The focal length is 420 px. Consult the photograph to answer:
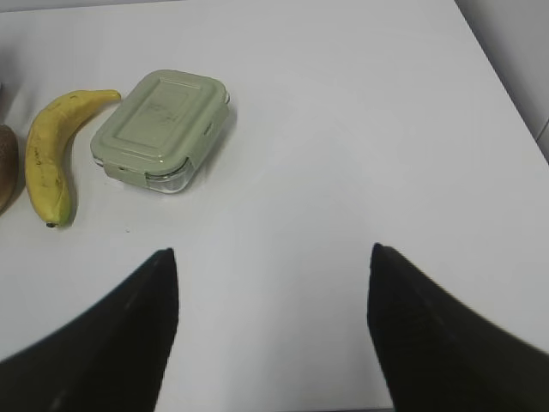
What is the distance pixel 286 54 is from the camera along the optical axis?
58.4 cm

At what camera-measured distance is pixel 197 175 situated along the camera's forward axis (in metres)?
0.459

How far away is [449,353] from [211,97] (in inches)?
16.05

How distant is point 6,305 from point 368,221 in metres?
0.339

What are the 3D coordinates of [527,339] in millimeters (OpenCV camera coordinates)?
(199, 119, 337)

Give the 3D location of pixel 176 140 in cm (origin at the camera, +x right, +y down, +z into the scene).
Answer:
(-9.7, -4.8, 40.8)

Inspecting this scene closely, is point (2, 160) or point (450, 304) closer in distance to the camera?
point (450, 304)

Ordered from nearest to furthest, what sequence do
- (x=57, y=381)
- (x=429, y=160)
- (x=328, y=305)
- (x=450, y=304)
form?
(x=57, y=381)
(x=450, y=304)
(x=328, y=305)
(x=429, y=160)

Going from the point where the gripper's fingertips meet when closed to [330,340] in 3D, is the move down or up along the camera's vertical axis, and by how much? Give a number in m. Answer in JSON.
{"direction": "down", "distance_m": 0.097}

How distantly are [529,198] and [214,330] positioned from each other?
327 mm

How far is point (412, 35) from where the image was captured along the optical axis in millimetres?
596

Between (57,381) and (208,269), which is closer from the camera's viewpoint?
(57,381)

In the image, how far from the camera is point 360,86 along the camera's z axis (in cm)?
53.5

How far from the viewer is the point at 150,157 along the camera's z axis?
1.297ft

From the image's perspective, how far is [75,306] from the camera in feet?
1.223

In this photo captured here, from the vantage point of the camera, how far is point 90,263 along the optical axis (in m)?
0.399

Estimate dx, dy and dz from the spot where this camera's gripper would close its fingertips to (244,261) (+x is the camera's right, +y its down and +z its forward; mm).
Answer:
(-28, 41, 271)

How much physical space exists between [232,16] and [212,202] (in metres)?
0.352

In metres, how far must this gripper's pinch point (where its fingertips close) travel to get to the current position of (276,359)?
0.242

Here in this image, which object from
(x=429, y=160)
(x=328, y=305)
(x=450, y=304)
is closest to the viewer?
(x=450, y=304)

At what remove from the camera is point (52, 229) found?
1.394 feet

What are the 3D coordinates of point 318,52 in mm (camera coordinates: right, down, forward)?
(58, -190, 583)

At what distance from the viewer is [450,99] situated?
1.677ft

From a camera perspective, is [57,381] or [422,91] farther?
[422,91]

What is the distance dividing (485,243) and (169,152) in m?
0.306

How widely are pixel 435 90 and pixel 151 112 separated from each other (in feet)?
1.113

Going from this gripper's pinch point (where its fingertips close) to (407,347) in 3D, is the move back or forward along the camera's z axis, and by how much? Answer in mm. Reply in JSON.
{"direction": "back", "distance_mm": 28}
